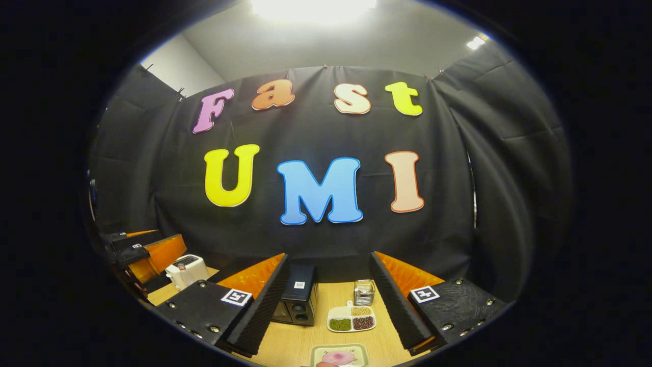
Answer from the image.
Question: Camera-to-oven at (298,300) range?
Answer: 32.3 cm

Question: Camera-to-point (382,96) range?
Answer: 67.2 cm

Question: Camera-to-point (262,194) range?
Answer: 65.0 cm

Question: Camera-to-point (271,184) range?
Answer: 65.1 cm

